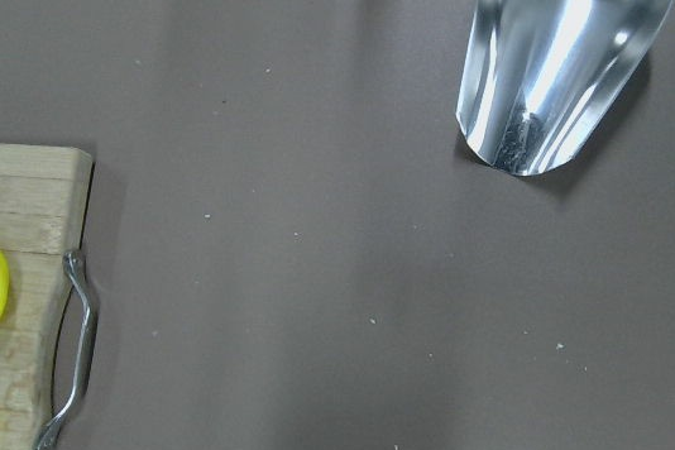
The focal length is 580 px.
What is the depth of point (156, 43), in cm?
37.0
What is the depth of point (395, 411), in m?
0.32
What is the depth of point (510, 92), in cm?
31.7
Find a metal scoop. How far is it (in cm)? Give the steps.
Position in the image: (568, 52)
Endpoints: (469, 36), (633, 70)
Apparent size = √((633 - 469)² + (70 - 36)²) = 167 px
Real size ≈ 8.8 cm
Distance from the camera = focal length · real size / apparent size = 580 · 8.8 / 167 = 30.6 cm
